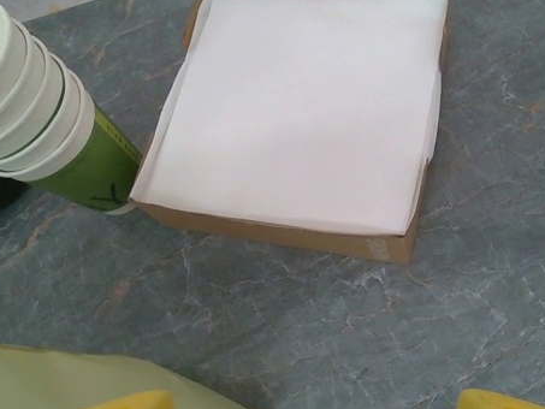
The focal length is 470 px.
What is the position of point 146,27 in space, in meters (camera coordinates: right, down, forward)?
(-0.130, -0.184, 0.512)

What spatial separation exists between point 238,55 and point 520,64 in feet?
0.743

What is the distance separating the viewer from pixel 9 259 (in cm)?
44.7

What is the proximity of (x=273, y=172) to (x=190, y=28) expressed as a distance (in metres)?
0.165

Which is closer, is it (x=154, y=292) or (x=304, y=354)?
(x=304, y=354)

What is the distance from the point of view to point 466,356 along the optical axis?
0.972ft

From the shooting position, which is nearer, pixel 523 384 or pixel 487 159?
pixel 523 384

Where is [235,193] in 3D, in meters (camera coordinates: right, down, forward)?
(-0.026, -0.008, 0.344)

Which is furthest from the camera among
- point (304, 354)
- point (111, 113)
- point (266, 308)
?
point (111, 113)

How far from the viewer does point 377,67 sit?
1.154ft

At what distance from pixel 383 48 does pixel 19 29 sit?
24.0 centimetres

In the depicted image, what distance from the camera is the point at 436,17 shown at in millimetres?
352

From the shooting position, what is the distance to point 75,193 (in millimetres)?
371

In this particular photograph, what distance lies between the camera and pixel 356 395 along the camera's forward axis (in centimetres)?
30.9

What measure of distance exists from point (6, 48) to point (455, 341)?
0.322 meters

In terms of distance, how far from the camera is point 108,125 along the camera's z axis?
368 mm

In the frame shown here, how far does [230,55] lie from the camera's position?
1.301 ft

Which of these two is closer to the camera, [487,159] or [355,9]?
[487,159]

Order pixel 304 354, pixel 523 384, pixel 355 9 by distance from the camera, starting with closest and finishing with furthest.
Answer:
pixel 523 384, pixel 304 354, pixel 355 9

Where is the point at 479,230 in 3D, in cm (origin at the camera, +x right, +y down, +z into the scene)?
(14.9, 1.8, 32.5)

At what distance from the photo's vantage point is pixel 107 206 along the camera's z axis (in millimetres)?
405

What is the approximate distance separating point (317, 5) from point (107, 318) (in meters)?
0.307

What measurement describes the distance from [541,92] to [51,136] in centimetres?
35.4
